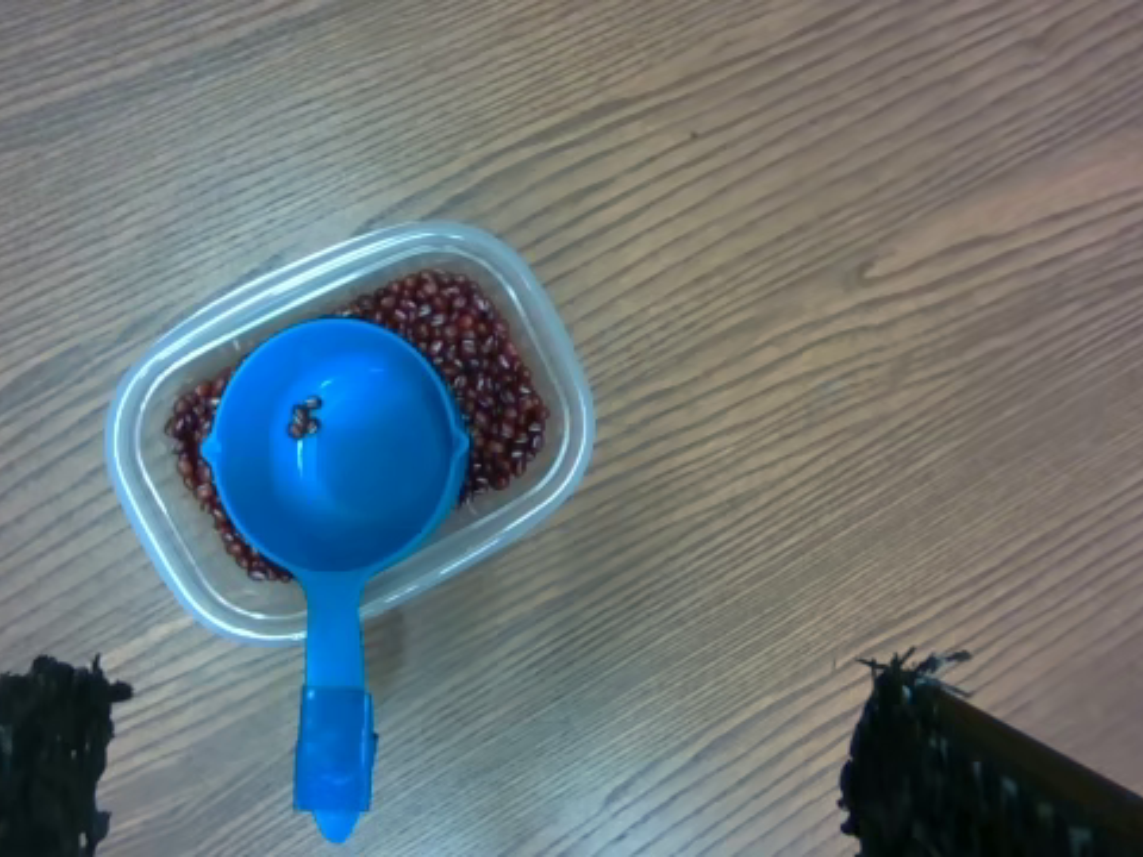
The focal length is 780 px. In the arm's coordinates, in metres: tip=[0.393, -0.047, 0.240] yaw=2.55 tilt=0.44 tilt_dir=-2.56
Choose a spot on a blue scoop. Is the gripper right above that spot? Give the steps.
Blue scoop: at (336, 496)
Where the gripper would land: (401, 508)
Offset right in the picture ≈ -0.023 m
Offset up in the picture ≈ 0.002 m
Picture right, in the arm's axes = (cos(yaw), sin(yaw)) = (cos(2.55), sin(2.55)) = (-0.830, 0.558)
Picture up, in the arm's axes = (-sin(yaw), cos(yaw)) = (-0.558, -0.830)
Move = offset right × picture right + offset up × picture up = -0.023 × (-0.830, 0.558) + 0.002 × (-0.558, -0.830) = (0.018, -0.014) m
Target = tip + move = (0.393, -0.047) + (0.018, -0.014) = (0.411, -0.061) m
Length of the move = √(0.018² + (-0.014)²) = 0.023 m
Lined up (within 0.02 m)? 0.023 ≥ 0.02, so no
